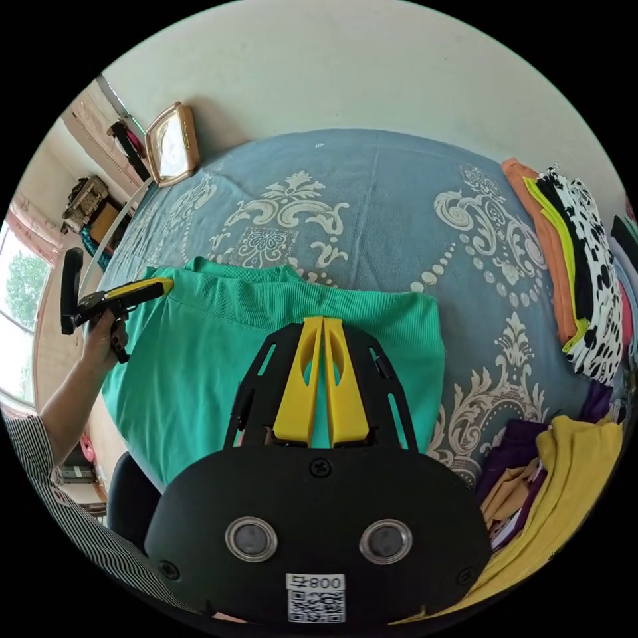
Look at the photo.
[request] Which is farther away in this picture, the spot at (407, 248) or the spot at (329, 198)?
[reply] The spot at (329, 198).
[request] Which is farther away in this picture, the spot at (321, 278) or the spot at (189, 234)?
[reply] The spot at (189, 234).
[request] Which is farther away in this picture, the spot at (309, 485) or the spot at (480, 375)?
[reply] The spot at (480, 375).
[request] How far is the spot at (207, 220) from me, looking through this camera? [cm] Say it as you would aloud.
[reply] Thirty-seven centimetres.
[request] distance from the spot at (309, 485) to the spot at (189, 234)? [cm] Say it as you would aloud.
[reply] Fifty-five centimetres.
